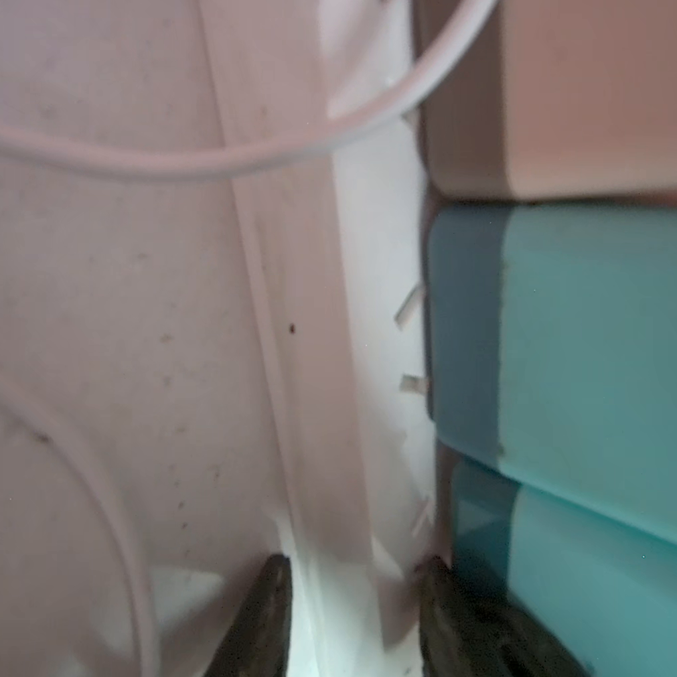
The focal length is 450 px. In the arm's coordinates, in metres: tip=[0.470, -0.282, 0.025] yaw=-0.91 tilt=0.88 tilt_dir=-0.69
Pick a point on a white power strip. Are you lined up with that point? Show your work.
White power strip: at (371, 279)
Going straight down, the gripper lands at: (349, 581)
Offset right in the image ≈ -0.003 m
Offset up in the image ≈ 0.062 m
Image right, in the arm's axes = (cos(yaw), sin(yaw)) = (cos(-0.91), sin(-0.91)) = (0.614, -0.790)
Image up, in the arm's axes = (-sin(yaw), cos(yaw)) = (0.790, 0.614)
Move = offset right · image right + offset up · image up = -0.003 · (0.614, -0.790) + 0.062 · (0.790, 0.614) = (0.047, 0.040) m
Target = tip + move = (0.470, -0.282) + (0.047, 0.040) = (0.517, -0.242) m
Distance to move = √(0.047² + 0.040²) = 0.062 m
Lined up (within 0.02 m)? 0.062 ≥ 0.02, so no
